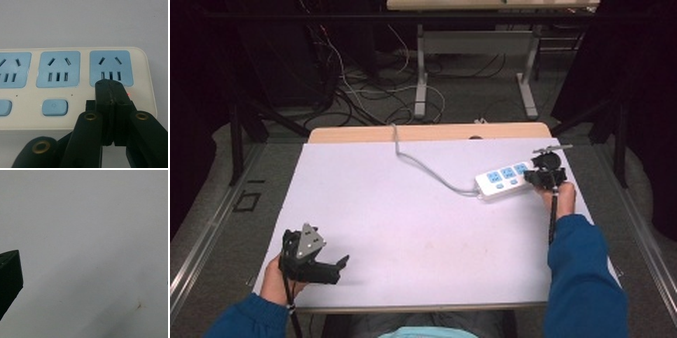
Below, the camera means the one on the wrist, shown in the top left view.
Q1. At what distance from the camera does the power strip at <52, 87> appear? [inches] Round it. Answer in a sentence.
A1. The range from the camera to the power strip at <52, 87> is 5 in.

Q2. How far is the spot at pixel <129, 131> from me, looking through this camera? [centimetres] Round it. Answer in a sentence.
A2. The range from the camera to the spot at pixel <129, 131> is 7 cm.

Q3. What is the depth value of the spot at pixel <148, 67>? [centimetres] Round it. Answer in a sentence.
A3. Seen from the camera, the spot at pixel <148, 67> lies at a depth of 12 cm.

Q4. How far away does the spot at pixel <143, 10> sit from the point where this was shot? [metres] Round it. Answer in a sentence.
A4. The camera sees the spot at pixel <143, 10> at a depth of 0.19 m.

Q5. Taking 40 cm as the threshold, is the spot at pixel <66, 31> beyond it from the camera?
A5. No

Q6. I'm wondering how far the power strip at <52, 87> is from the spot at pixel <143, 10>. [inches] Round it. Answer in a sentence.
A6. The estimated distance from the power strip at <52, 87> to the spot at pixel <143, 10> is 6 in.

